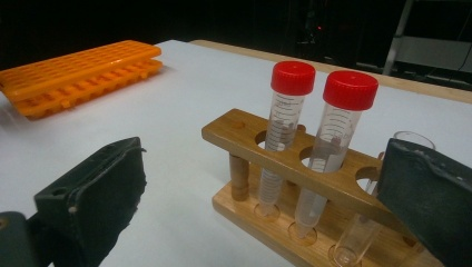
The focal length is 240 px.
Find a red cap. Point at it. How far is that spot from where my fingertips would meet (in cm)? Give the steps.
Where the fingertips would meet: pixel (254, 147), depth ≈ 11.2 cm
Red cap: pixel (292, 82), depth ≈ 11.2 cm
Forward = object depth − fingertip depth = 11.2 − 11.2 = 0.0 cm
Right of the fingertips ≈ 1.7 cm
Down from the fingertips ≈ -3.0 cm
Total distance = √(forward² + right² + down²) = √(0.0² + 1.7² + (-3.0)²) = 3.4 cm
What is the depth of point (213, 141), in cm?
15.7
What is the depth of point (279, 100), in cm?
12.1
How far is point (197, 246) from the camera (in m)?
0.182
